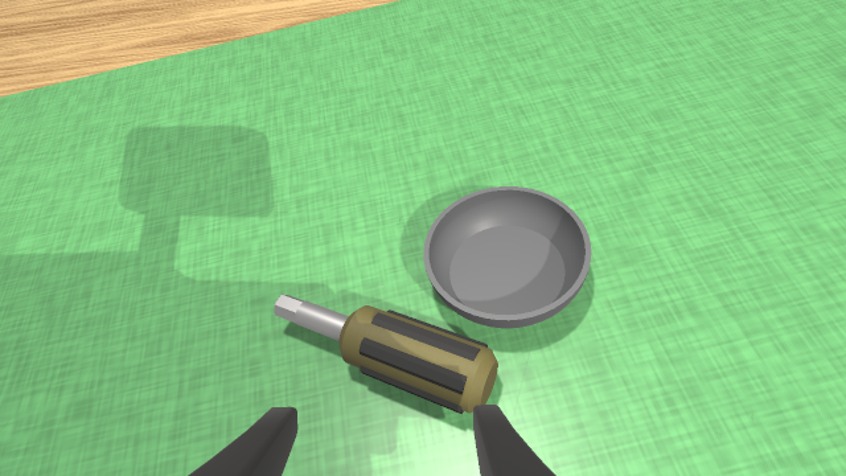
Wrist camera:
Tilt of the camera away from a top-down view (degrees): 39 deg
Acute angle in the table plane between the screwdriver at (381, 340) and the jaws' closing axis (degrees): 26 deg
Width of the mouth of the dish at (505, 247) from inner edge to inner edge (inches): 2.1 inches
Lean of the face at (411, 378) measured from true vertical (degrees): 22 deg
